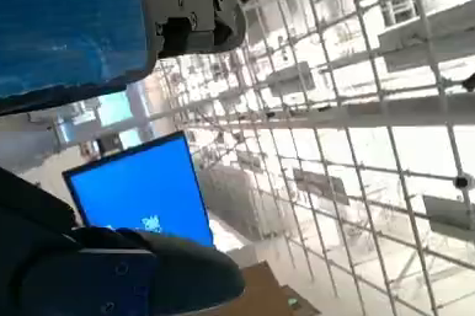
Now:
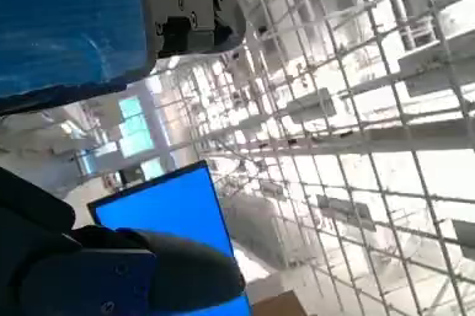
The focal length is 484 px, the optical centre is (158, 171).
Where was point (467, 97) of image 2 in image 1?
[443, 74]
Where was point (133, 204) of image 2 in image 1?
[111, 174]
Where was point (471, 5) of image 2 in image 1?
out of view
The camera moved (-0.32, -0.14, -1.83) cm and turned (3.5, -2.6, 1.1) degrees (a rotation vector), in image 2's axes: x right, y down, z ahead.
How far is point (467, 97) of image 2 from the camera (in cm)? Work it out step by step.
In image 1: (443, 74)
Lens distortion: small
With the camera's turn undone = (443, 74) rotated by (-3.5, 2.6, -1.1) degrees = (468, 96)
Shift in x = 468 - 467 = 1 px, too small to triangulate
Estimated depth ≈ 289.4 cm
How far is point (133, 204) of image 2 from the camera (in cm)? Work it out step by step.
In image 1: (111, 174)
Lens distortion: small
With the camera's turn undone = (111, 174) rotated by (-3.5, 2.6, -1.1) degrees = (133, 204)
Shift in x = 133 - 133 = 0 px, too small to triangulate
Estimated depth ≈ 142.0 cm
